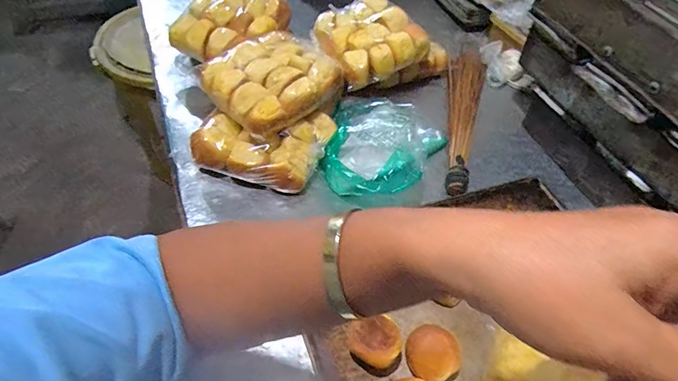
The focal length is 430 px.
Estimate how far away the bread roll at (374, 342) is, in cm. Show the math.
Edge pixels: (347, 342), (402, 342)
Real size ≈ 6.3 cm
Apparent size = 402 − 347 = 55 px
Distance from the camera = focal length × real size ÷ apparent size = 430 × 6.3 ÷ 55 = 49.3 cm
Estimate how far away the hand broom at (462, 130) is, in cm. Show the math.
Edge pixels: (468, 49), (455, 195)
Real size ≈ 26.2 cm
Apparent size = √((468 − 455)² + (195 − 49)²) = 147 px
Distance from the camera = focal length × real size ÷ apparent size = 430 × 26.2 ÷ 147 = 76.6 cm
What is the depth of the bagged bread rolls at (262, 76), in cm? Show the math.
Edge pixels: (219, 110), (321, 51)
Real size ≈ 18.3 cm
Apparent size = √((321 − 219)² + (110 − 51)²) = 118 px
Distance from the camera = focal length × real size ÷ apparent size = 430 × 18.3 ÷ 118 = 66.7 cm
